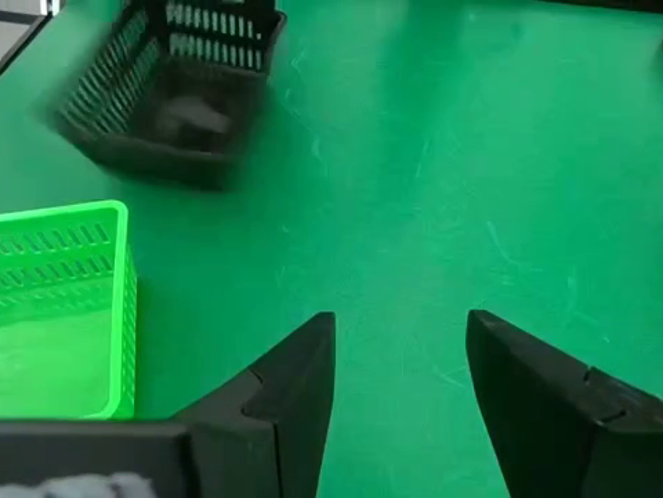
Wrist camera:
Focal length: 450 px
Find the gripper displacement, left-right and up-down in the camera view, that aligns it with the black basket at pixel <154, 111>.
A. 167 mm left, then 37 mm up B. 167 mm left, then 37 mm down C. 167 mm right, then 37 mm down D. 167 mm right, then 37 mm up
A
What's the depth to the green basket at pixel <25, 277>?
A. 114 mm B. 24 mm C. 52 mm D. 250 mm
D
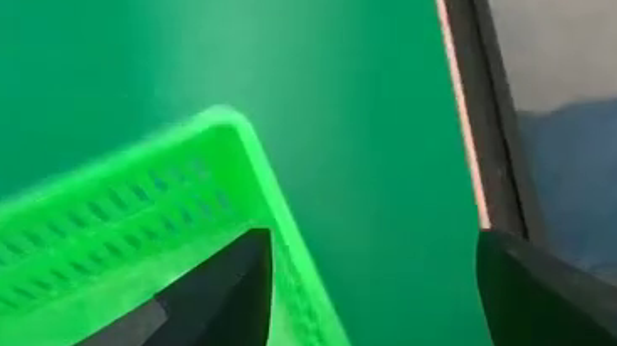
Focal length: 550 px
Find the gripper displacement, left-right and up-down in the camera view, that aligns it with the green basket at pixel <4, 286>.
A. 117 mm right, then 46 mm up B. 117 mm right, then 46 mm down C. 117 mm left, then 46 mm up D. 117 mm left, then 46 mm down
D
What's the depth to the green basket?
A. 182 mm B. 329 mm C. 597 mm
A
